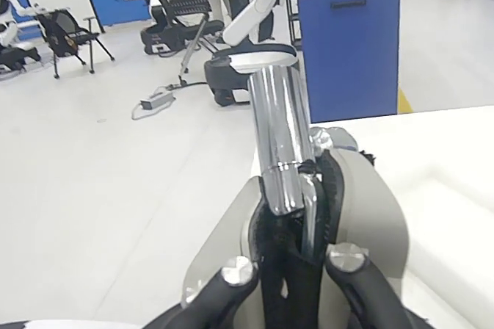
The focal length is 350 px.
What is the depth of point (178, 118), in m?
2.878
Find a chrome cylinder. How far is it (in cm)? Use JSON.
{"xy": [280, 104], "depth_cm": 11.7}
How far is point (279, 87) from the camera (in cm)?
11.8
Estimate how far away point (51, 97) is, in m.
3.748
